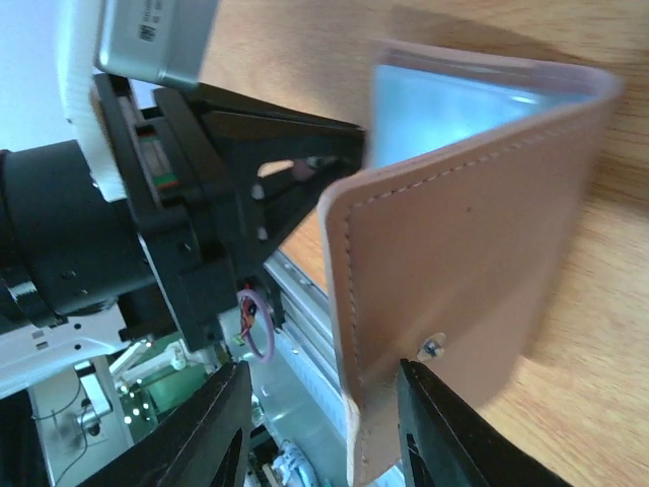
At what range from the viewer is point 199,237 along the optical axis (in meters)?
0.11

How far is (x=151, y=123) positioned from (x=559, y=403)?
0.557 ft

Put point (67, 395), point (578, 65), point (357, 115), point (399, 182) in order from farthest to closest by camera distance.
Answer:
point (67, 395)
point (357, 115)
point (578, 65)
point (399, 182)

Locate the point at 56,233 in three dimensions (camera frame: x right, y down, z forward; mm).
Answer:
(-78, -2, 116)

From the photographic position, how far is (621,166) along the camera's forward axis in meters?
0.10

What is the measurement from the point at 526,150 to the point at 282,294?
33.2 cm

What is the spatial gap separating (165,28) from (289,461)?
24.14 inches

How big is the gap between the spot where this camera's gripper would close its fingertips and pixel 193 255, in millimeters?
49

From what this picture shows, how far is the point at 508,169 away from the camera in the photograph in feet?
0.27

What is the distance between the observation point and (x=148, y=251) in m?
0.10

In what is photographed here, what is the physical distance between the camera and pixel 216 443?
72 mm

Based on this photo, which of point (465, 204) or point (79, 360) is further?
point (79, 360)

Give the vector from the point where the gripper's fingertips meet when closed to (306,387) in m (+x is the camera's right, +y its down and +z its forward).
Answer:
(-0.017, 0.123, 0.332)

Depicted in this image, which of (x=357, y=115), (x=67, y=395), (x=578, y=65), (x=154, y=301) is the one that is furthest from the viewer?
(x=67, y=395)

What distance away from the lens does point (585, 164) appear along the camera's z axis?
0.10 metres

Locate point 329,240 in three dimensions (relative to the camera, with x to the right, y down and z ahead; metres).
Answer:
(0.001, 0.000, 0.067)

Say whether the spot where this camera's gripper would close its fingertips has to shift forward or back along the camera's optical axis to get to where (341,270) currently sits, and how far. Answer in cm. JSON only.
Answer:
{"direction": "back", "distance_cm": 2.4}

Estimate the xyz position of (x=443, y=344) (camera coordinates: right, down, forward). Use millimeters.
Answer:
(32, 27, 105)

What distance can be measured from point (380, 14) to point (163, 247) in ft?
0.38

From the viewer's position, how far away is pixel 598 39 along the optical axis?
0.09 metres

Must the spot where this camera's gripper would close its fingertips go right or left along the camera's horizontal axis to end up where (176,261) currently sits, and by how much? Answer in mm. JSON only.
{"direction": "left", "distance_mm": 40}

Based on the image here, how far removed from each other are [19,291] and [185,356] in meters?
1.38

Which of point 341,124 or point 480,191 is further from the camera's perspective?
point 341,124

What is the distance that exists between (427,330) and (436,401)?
0.03 m

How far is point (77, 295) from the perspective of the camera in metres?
0.13

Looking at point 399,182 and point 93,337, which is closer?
point 399,182

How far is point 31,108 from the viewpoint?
56.1 centimetres
